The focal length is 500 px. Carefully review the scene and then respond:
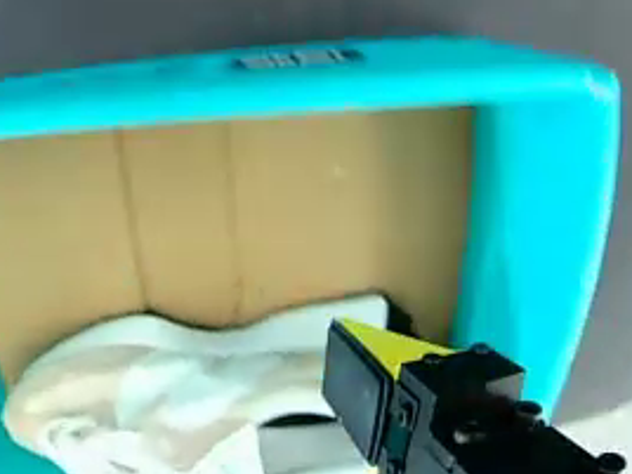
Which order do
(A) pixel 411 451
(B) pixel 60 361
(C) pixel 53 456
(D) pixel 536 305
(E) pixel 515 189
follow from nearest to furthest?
(A) pixel 411 451
(D) pixel 536 305
(E) pixel 515 189
(C) pixel 53 456
(B) pixel 60 361

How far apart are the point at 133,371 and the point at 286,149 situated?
0.161 meters

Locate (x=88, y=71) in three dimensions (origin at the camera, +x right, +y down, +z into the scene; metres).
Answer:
(-0.124, -0.091, 0.244)

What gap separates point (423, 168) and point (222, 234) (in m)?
0.126

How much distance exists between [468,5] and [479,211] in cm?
11.5

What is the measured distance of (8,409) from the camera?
0.298 metres

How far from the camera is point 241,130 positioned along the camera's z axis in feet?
0.898

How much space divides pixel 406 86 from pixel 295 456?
243 millimetres

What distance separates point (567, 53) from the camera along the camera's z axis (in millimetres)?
270

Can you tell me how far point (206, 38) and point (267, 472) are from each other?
26.2cm

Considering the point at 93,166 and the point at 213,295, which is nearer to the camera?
the point at 93,166

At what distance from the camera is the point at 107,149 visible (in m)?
0.274

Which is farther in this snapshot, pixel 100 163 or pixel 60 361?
pixel 60 361

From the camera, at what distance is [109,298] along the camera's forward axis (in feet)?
1.040

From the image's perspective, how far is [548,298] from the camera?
200mm

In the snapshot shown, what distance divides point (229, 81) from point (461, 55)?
0.322ft

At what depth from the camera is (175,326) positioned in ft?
1.045

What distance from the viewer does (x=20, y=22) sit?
0.243 meters

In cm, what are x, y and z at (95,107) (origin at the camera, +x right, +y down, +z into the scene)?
(-6.5, -3.8, 13.5)

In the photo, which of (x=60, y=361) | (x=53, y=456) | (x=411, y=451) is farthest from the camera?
(x=60, y=361)

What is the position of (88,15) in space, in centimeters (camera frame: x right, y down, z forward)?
(-12.8, -12.8, 24.5)

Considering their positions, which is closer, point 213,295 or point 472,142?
point 472,142

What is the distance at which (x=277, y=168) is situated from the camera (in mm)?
284
